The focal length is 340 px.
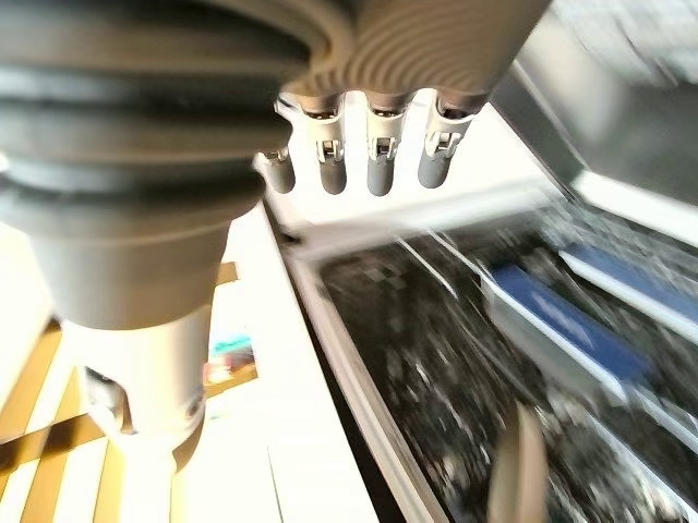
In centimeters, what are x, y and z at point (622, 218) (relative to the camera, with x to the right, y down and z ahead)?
(37.0, -7.6, 44.0)

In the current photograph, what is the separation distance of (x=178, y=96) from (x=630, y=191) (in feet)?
1.89

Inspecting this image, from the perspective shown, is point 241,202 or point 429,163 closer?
point 241,202

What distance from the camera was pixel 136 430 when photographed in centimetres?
9.4

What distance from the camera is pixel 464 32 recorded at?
6.7 cm

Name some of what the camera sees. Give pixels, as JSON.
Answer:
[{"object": "dark rack", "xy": [470, 360]}]

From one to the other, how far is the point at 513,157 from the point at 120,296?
52.2 cm

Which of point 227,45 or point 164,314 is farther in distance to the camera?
point 164,314

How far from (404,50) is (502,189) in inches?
17.36

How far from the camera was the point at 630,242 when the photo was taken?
0.42m

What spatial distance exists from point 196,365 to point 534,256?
0.45 m

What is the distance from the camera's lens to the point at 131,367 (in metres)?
0.07

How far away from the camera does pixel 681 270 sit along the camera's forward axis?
0.38m

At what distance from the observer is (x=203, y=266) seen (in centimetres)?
6.8

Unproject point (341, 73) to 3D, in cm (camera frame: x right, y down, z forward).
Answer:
(0.2, -4.3, 7.2)

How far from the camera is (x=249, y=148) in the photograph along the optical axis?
0.199 ft

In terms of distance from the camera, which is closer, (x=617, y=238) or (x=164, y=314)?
(x=164, y=314)

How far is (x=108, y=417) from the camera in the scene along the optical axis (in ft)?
0.27
